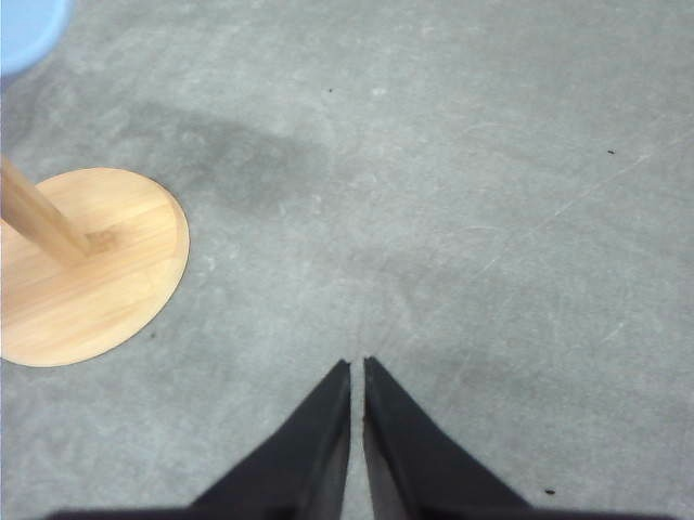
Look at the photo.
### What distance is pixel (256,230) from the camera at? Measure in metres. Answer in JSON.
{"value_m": 0.349}

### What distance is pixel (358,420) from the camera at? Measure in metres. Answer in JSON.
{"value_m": 0.282}

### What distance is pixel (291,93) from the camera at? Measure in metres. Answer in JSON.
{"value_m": 0.415}

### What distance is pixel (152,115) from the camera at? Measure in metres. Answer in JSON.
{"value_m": 0.410}

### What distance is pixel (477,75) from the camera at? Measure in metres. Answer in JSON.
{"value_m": 0.415}

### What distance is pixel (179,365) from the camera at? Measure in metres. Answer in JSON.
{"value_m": 0.303}

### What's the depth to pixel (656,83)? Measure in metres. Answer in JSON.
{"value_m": 0.400}

